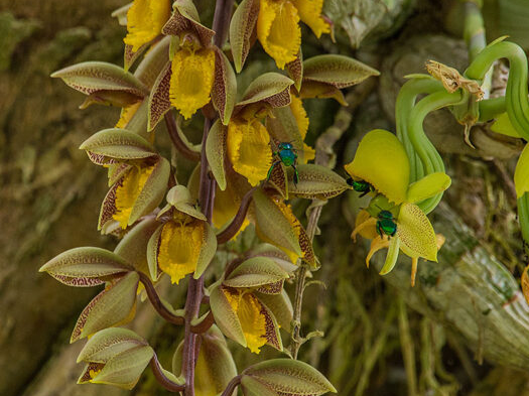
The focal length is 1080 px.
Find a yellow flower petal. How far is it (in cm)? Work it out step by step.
Pixel: (382, 164)
Edges: (365, 135), (403, 202)
Size in the image = √((403 − 365)² + (202 − 135)²) = 77 px
True size ≈ 3.0 cm
Depth = focal length × true size / size in the image = 1080 × 3.0 / 77 = 42.1 cm
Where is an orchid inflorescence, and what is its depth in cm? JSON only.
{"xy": [264, 186], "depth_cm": 45.5}
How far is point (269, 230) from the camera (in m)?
0.45
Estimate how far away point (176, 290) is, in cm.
58.7
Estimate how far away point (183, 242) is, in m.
0.44
